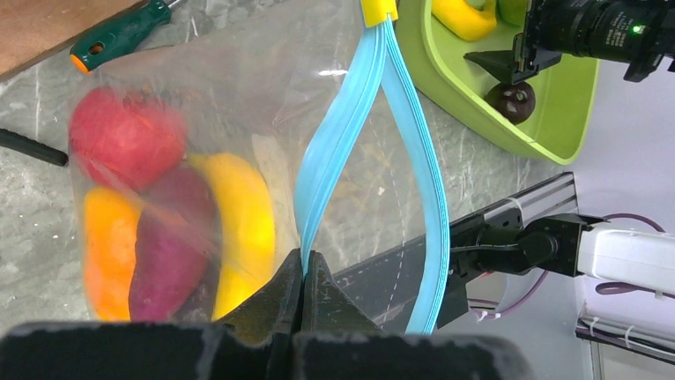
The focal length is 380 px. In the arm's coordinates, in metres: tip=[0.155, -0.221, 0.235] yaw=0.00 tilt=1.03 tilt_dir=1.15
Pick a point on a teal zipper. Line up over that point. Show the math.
Teal zipper: at (327, 153)
Going straight down, the gripper lands at: (176, 236)
Gap right in the image ≈ -0.011 m (measured in the arm's xy plane; from this camera angle, the point appears right of the landing spot)
Gap up in the image ≈ 0.036 m
Image right, in the arm's axes = (cos(yaw), sin(yaw)) = (cos(0.00), sin(0.00)) = (1.000, 0.000)
Image up, in the arm's axes = (-sin(yaw), cos(yaw)) = (0.000, 1.000)
Move = gap right × image right + gap up × image up = -0.011 × (1.000, 0.000) + 0.036 × (0.000, 1.000) = (-0.011, 0.036) m
Goal = tip + move = (0.155, -0.221) + (-0.011, 0.036) = (0.144, -0.185) m
Length of the move = √((-0.011)² + 0.036²) = 0.038 m
Lined up before moving (within 0.02 m)? 0.038 ≥ 0.02, so no
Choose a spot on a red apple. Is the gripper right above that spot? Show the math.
Red apple: at (109, 131)
Going straight down, the gripper lands at: (176, 236)
Gap right in the image ≈ -0.056 m
Gap up in the image ≈ 0.076 m
Image right, in the arm's axes = (cos(yaw), sin(yaw)) = (cos(0.00), sin(0.00)) = (1.000, 0.000)
Image up, in the arm's axes = (-sin(yaw), cos(yaw)) = (0.000, 1.000)
Move = gap right × image right + gap up × image up = -0.056 × (1.000, 0.000) + 0.076 × (0.000, 1.000) = (-0.056, 0.076) m
Goal = tip + move = (0.155, -0.221) + (-0.056, 0.076) = (0.099, -0.145) m
Length of the move = √((-0.056)² + 0.076²) = 0.094 m
Lined up (within 0.02 m)? 0.094 ≥ 0.02, so no
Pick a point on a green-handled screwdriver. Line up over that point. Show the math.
Green-handled screwdriver: at (114, 39)
Going straight down, the gripper lands at: (176, 236)
Gap right in the image ≈ -0.053 m
Gap up in the image ≈ 0.150 m
Image right, in the arm's axes = (cos(yaw), sin(yaw)) = (cos(0.00), sin(0.00)) = (1.000, 0.000)
Image up, in the arm's axes = (-sin(yaw), cos(yaw)) = (0.000, 1.000)
Move = gap right × image right + gap up × image up = -0.053 × (1.000, 0.000) + 0.150 × (0.000, 1.000) = (-0.053, 0.150) m
Goal = tip + move = (0.155, -0.221) + (-0.053, 0.150) = (0.102, -0.071) m
Length of the move = √((-0.053)² + 0.150²) = 0.159 m
Lined up before moving (within 0.02 m)? 0.159 ≥ 0.02, so no
